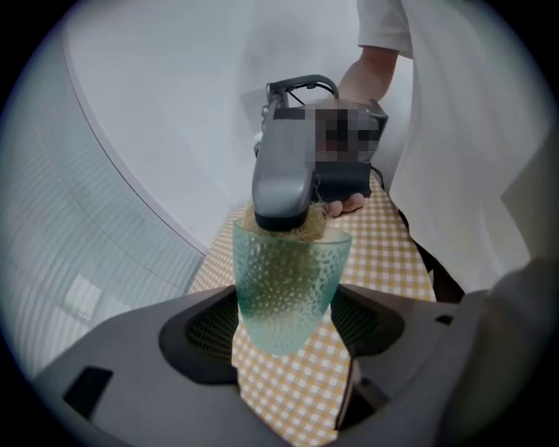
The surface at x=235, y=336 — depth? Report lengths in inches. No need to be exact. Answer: 8 in or so.
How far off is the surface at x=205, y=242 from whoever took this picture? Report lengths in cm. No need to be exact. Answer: 46 cm.
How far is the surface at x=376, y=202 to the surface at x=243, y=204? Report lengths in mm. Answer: Best guess: 523 mm.
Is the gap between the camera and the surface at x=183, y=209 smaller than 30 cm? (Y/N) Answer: N.
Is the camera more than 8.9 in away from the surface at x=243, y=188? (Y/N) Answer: Y.
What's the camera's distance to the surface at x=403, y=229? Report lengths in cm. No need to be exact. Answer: About 20 cm.
